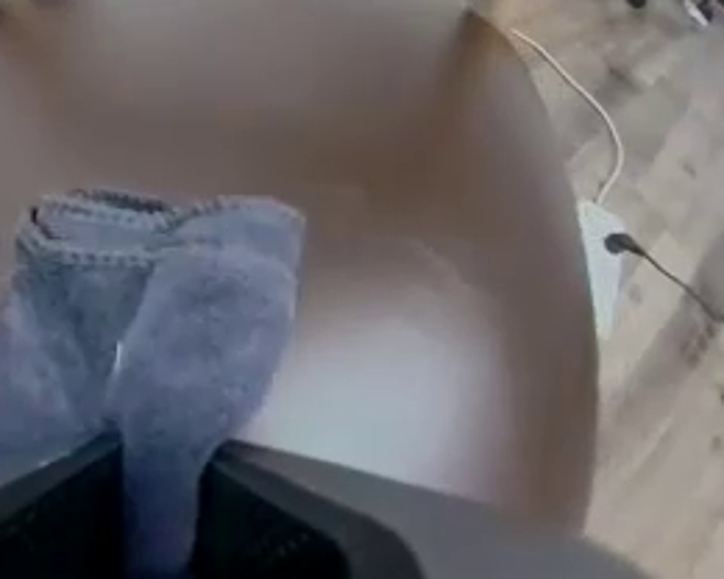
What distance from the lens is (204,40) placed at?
0.18 m

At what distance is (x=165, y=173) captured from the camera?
0.484 feet

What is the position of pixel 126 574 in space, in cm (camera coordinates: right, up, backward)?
(-5.4, -8.0, -9.1)

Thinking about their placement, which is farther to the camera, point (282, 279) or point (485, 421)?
point (485, 421)

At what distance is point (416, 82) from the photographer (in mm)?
197

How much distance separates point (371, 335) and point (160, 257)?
0.07 m

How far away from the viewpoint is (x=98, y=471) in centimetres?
7.8

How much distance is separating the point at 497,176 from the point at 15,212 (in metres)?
0.20

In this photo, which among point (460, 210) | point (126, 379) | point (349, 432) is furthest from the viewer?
point (460, 210)

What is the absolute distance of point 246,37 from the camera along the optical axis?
0.621ft

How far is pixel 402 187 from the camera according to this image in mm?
169

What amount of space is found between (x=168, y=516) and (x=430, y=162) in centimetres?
15.6

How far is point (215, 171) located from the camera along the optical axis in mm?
154

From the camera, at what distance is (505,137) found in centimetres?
19.3

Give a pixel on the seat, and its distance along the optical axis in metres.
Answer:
(435,199), 0.171 metres

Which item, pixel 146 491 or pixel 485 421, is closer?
pixel 146 491

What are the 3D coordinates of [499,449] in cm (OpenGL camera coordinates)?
(4.5, -4.9, -14.0)

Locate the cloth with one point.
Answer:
(132, 321)

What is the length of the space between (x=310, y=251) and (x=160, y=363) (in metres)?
0.07
